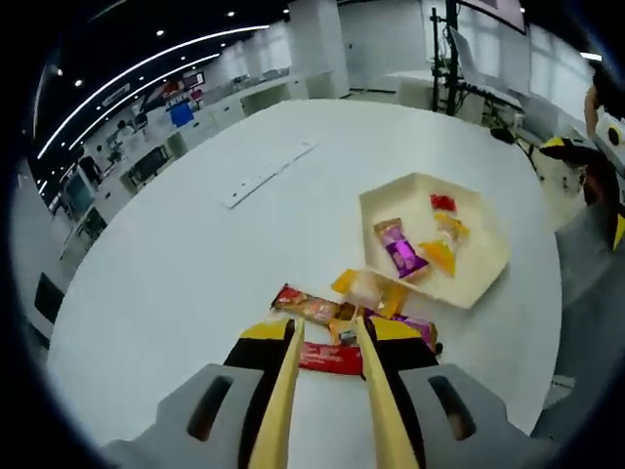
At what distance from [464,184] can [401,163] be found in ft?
0.436

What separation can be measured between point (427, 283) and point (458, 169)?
0.286m

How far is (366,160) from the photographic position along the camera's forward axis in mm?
401

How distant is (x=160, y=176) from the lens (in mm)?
607

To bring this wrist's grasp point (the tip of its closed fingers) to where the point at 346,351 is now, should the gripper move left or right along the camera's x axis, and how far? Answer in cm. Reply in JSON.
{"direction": "right", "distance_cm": 2.0}

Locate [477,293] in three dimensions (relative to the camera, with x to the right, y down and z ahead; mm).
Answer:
(156, 64, 167)

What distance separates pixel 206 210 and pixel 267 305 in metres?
0.266

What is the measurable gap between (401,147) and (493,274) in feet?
1.165

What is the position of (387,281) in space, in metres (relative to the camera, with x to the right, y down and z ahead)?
(0.059, 0.050, 0.195)

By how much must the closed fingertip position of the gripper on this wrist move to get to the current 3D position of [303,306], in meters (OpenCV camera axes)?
(-0.022, 0.027, 0.078)

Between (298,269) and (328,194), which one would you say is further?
(328,194)

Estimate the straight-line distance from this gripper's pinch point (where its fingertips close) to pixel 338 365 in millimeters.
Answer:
78

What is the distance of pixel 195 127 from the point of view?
1.621m

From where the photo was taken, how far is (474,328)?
162 mm

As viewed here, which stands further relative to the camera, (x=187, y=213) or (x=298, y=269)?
(x=187, y=213)

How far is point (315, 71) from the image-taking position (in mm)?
3132

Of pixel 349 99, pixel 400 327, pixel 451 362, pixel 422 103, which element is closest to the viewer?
pixel 400 327

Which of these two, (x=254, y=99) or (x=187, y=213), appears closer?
(x=187, y=213)

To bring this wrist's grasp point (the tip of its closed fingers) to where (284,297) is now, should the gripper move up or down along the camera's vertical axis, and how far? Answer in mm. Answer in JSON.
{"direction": "down", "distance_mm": 21}

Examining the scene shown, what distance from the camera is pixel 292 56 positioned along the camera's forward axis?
10.658ft

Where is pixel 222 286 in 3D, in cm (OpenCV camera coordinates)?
(-14.2, 7.5, 24.7)

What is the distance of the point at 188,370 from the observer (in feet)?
0.543

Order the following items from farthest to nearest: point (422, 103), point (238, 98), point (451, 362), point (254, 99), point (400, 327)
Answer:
point (254, 99)
point (238, 98)
point (422, 103)
point (451, 362)
point (400, 327)

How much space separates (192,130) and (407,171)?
2.190 metres

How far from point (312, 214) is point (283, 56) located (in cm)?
526.8

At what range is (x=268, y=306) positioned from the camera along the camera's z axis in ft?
0.727

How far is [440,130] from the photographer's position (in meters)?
0.493
